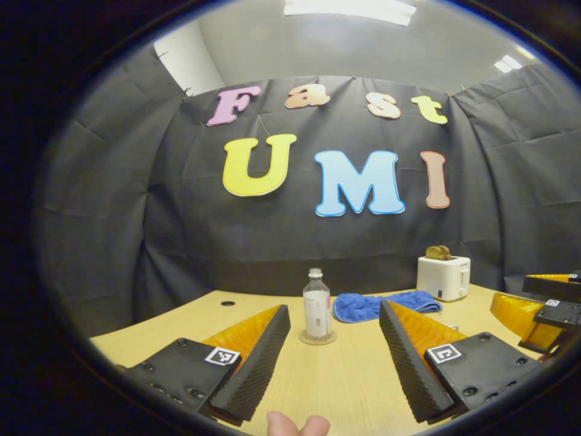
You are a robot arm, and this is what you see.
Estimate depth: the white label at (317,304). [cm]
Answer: about 40.0 cm
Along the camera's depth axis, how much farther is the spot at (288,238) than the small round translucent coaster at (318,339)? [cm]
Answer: about 40.5 cm
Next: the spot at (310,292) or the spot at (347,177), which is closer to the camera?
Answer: the spot at (310,292)
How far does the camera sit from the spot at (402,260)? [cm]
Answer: about 69.3 cm
